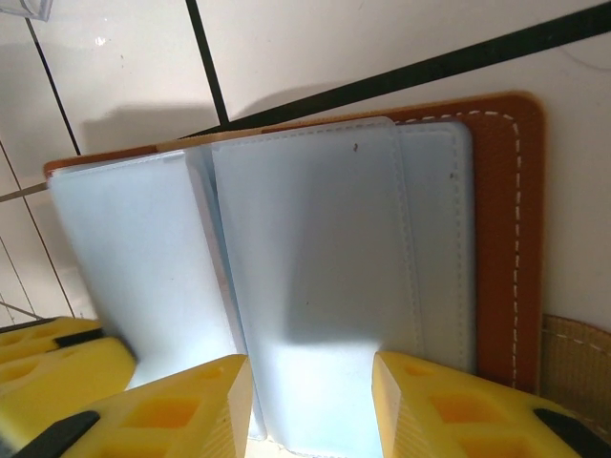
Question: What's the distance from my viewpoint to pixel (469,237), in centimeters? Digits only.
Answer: 7.0

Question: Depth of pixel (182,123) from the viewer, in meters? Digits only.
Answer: 0.116

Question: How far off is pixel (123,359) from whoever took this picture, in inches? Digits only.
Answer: 5.2

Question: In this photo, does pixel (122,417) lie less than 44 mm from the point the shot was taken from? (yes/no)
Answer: no

